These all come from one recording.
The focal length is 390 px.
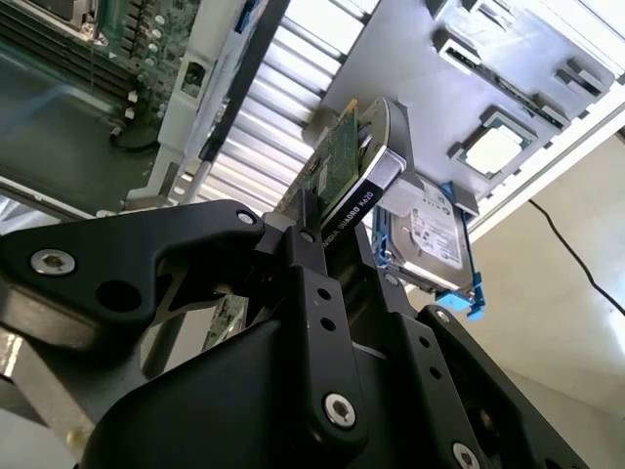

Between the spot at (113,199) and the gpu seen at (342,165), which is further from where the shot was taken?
the spot at (113,199)
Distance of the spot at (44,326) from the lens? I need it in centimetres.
6.2 cm
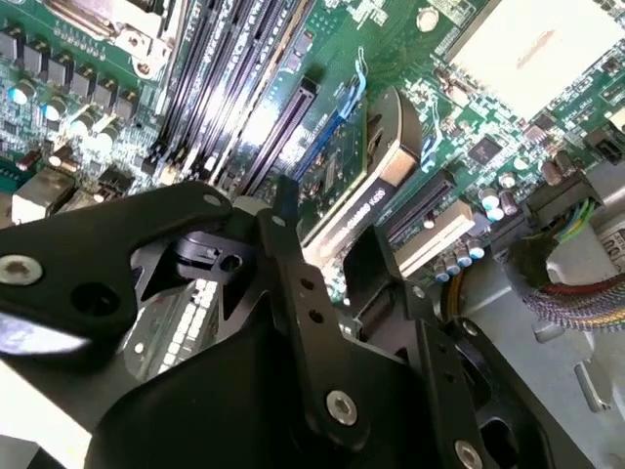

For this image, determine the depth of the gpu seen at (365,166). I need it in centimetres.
12.2 cm
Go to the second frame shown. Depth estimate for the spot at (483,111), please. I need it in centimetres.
17.2 cm
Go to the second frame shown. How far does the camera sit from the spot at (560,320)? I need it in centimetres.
14.4 cm
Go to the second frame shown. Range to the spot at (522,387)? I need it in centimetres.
9.9 cm
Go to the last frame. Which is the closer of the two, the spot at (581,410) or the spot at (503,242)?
the spot at (581,410)
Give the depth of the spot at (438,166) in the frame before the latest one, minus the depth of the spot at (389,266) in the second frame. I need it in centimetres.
29.5 cm
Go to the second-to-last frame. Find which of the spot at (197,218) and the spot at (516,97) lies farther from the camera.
the spot at (516,97)
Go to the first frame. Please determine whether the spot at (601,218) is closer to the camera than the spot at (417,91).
no
